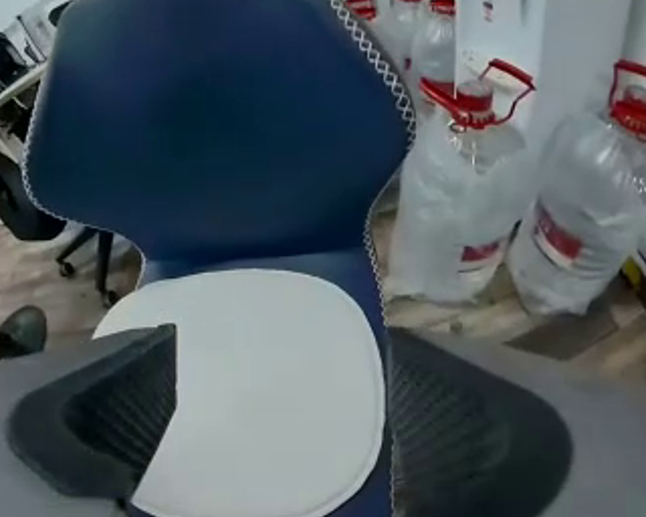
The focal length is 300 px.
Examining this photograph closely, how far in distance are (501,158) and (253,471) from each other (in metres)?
0.573

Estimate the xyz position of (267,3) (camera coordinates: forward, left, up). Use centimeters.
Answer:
(19.0, 4.0, 20.5)

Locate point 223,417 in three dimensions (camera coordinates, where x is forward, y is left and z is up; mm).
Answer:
(329, 106, -183)

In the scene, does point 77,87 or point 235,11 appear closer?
point 235,11

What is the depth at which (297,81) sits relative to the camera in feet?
0.739

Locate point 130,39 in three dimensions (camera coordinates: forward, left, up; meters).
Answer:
(0.211, 0.186, 0.208)

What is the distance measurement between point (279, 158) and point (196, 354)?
0.268m

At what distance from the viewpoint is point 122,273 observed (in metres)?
1.132

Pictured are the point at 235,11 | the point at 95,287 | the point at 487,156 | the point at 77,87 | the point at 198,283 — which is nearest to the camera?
the point at 235,11

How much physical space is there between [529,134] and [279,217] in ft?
1.826

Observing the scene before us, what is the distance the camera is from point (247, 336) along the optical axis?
0.378 m

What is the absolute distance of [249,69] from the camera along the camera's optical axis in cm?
22.4

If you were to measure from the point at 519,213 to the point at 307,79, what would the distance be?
566 mm

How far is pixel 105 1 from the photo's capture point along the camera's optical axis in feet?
0.626

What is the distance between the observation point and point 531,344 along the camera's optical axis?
2.416 feet

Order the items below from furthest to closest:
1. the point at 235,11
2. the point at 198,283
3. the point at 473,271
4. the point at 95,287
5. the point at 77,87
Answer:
the point at 95,287
the point at 473,271
the point at 198,283
the point at 77,87
the point at 235,11

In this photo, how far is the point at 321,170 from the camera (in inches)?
11.87

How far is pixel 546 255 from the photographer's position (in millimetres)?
675

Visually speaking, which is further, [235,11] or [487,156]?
[487,156]

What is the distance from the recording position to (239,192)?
1.112 ft

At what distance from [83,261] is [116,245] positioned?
200mm

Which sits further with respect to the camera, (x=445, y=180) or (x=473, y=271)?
(x=473, y=271)

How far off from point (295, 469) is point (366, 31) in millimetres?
400
